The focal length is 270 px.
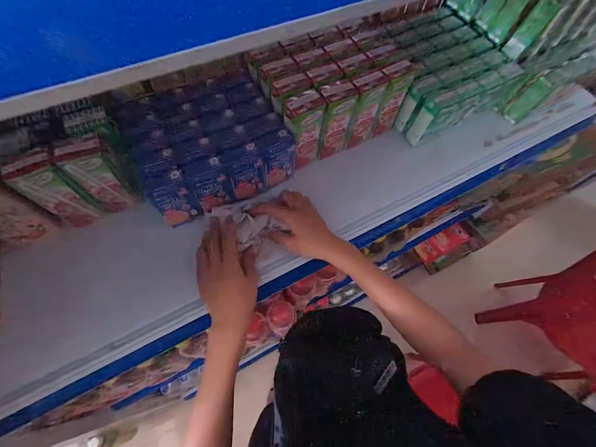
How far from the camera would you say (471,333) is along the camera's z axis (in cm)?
136.1

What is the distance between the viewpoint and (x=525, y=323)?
1.211 metres

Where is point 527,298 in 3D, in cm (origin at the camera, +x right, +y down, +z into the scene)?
(99.1, 32.6, 116.9)

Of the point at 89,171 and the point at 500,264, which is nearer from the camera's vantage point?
the point at 89,171

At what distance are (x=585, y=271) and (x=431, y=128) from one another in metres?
1.073

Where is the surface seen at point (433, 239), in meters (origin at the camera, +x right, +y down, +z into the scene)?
(0.486, 0.059, 0.970)

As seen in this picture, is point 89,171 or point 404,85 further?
point 404,85

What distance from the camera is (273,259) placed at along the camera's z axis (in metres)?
0.388

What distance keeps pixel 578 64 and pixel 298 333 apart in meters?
0.657

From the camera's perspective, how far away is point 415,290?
1.454 metres

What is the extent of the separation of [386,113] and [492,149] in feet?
0.764

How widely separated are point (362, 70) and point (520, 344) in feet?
4.874

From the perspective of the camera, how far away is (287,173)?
0.432m

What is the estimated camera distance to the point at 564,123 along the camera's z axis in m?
0.571

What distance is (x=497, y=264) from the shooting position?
1.146m

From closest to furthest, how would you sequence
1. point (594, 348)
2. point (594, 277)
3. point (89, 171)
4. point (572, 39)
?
point (89, 171) → point (572, 39) → point (594, 277) → point (594, 348)

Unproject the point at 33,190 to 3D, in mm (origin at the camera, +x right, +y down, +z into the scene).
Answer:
(-320, -40, 326)

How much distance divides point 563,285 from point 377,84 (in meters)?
1.232

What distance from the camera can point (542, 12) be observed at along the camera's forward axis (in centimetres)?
42.6

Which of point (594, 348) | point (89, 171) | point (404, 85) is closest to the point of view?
point (89, 171)

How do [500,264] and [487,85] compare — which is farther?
[500,264]

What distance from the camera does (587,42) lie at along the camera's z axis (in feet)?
1.700

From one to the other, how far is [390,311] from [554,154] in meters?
0.909
